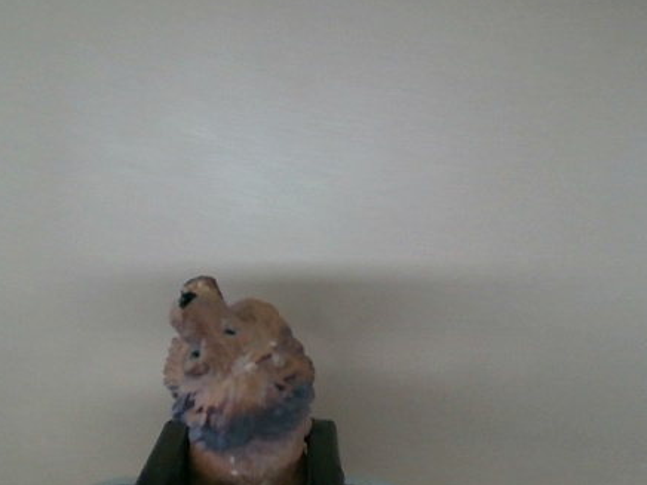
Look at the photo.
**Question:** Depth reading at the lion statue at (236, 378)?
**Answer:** Approximately 0.122 metres

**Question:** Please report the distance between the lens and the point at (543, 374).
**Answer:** Approximately 0.298 metres

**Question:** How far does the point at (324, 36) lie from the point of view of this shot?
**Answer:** Approximately 0.283 metres

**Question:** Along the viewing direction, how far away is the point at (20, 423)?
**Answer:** Approximately 0.284 metres

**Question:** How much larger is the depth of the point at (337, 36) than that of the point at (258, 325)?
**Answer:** Approximately 0.151 metres

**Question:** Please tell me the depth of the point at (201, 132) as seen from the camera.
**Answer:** Approximately 0.282 metres

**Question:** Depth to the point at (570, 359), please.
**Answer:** Approximately 0.299 metres

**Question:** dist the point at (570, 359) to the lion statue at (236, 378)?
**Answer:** Approximately 0.229 metres

